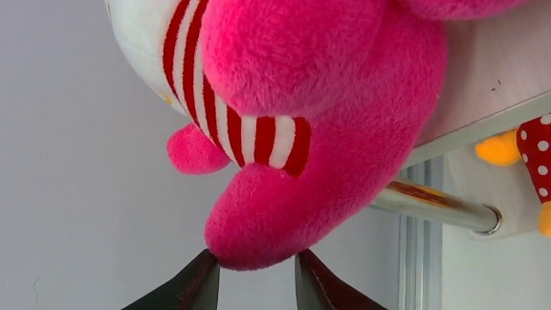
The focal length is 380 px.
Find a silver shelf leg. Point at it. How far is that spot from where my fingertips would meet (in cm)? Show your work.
Where the fingertips would meet: pixel (255, 257), depth ≈ 14.9 cm
Silver shelf leg: pixel (407, 198), depth ≈ 24.7 cm
Ahead = object depth − fingertip depth = 24.7 − 14.9 = 9.8 cm
Right of the fingertips ≈ 10.1 cm
Down from the fingertips ≈ -2.6 cm
Total distance = √(ahead² + right² + down²) = √(9.8² + 10.1² + (-2.6)²) = 14.3 cm
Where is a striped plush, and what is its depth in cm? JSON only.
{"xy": [304, 81], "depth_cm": 7.4}
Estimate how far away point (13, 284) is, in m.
0.23
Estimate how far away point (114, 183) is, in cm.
27.8
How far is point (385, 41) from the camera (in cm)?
8.3
